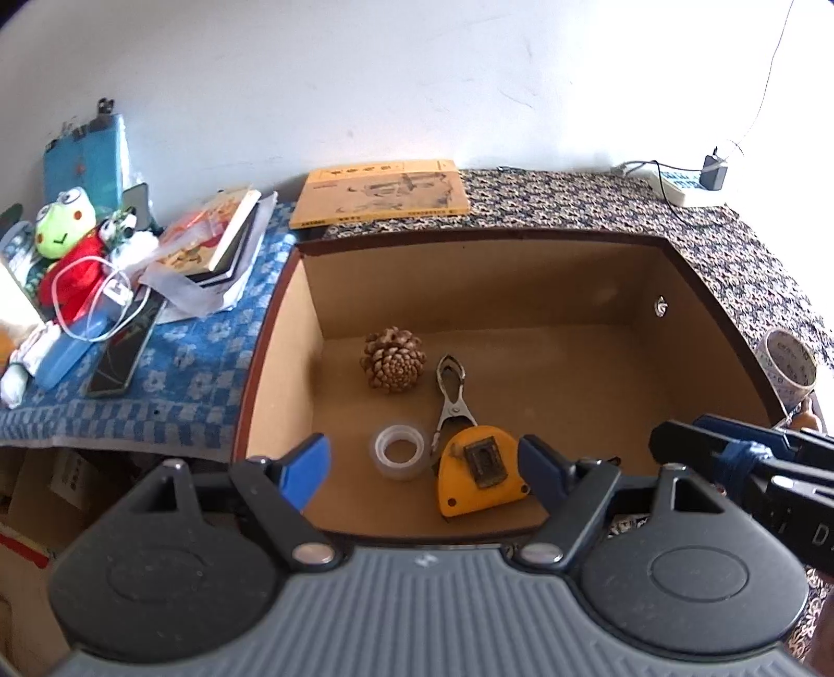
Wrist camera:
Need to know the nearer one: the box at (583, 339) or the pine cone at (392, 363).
the pine cone
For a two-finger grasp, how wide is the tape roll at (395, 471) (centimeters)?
3.8 cm
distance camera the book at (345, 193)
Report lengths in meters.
0.548 m
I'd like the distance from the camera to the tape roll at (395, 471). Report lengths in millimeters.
261 mm
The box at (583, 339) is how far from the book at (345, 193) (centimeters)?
40.4 cm
